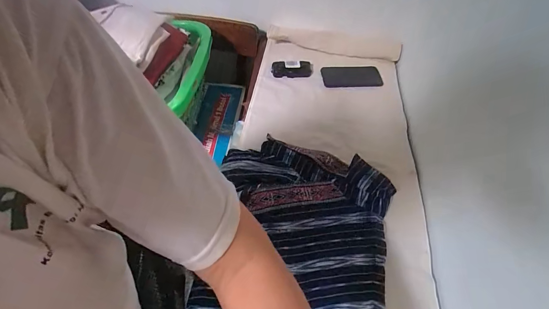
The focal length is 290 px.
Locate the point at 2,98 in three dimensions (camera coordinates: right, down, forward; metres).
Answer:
(-0.132, -0.027, 0.141)

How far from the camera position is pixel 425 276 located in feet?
1.732

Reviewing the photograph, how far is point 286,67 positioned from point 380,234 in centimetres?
49.1

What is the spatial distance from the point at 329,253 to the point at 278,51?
0.613 meters

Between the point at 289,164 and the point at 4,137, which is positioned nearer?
the point at 4,137

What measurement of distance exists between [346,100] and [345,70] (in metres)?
0.122

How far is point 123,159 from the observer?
7.55 inches

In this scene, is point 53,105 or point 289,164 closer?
point 53,105

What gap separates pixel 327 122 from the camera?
2.322ft

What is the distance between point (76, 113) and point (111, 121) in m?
0.019

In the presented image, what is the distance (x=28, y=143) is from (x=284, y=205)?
44.0 cm

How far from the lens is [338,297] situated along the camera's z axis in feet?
1.605

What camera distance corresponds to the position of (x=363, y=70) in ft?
2.668

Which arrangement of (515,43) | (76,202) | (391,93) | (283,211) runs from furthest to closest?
(391,93)
(283,211)
(515,43)
(76,202)

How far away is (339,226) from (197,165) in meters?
0.392

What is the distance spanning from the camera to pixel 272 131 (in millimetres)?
707

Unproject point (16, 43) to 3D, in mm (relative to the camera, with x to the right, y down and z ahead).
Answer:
(-126, -54, 142)

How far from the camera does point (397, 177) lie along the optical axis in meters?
0.634

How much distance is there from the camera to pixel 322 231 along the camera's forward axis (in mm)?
549

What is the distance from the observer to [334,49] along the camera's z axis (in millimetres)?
864

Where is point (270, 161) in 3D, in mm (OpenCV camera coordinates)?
(-8, 15, 592)

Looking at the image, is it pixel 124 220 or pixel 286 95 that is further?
pixel 286 95

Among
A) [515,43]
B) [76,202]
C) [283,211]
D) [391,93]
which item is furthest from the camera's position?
[391,93]
